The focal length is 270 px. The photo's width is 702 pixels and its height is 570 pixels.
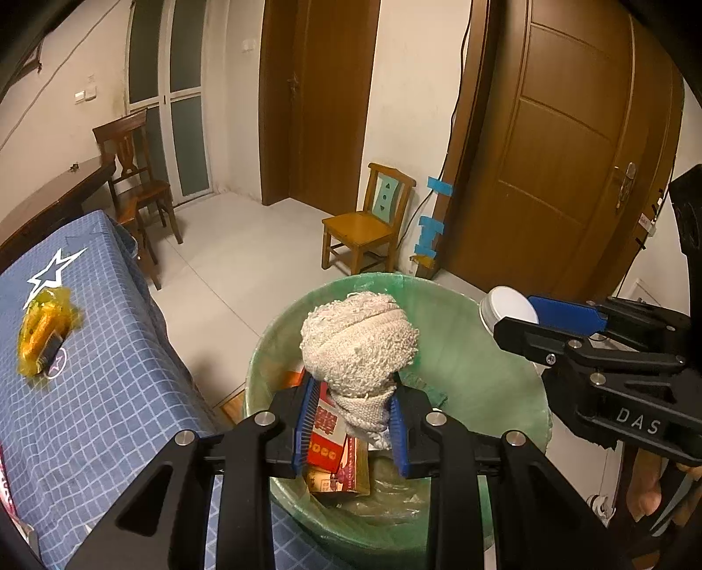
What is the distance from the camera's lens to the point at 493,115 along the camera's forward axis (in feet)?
2.804

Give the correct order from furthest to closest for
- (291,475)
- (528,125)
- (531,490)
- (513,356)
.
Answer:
(528,125), (513,356), (291,475), (531,490)

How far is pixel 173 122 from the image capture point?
1388 mm

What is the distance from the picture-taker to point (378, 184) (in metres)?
1.160

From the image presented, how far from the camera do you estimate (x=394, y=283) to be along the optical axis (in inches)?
9.98

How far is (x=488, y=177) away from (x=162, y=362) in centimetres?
130.7

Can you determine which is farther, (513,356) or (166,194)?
(166,194)

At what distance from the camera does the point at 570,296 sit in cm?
102.3

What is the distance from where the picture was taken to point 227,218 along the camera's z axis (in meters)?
1.723

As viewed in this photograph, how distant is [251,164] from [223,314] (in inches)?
50.30

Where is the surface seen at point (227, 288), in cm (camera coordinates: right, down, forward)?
(-60.9, -5.1, 121.5)

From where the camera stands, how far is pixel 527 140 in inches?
32.37

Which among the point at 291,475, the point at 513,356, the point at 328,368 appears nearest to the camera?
the point at 291,475

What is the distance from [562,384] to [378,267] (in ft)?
4.143

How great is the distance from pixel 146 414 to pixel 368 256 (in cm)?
127.4

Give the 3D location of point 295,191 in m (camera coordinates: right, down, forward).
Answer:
(-0.433, -0.814, 1.904)

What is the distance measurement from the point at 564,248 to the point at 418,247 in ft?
2.375

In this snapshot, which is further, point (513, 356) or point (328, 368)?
point (513, 356)

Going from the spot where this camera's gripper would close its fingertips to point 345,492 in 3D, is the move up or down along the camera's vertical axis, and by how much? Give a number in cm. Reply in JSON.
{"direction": "down", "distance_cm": 12.4}

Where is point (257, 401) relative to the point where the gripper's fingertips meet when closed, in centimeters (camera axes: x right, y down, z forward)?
(-6.3, 3.3, 3.1)

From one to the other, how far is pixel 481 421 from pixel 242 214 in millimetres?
1937

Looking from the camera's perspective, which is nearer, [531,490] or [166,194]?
[531,490]

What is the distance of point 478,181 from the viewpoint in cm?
107.0

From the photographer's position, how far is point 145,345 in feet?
0.543

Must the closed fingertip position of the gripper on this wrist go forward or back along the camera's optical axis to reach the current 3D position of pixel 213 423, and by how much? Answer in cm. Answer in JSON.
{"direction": "forward", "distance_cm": 2.9}

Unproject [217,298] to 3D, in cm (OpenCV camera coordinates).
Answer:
(-63.7, -0.2, 116.3)

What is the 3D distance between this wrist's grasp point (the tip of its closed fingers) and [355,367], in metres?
0.043
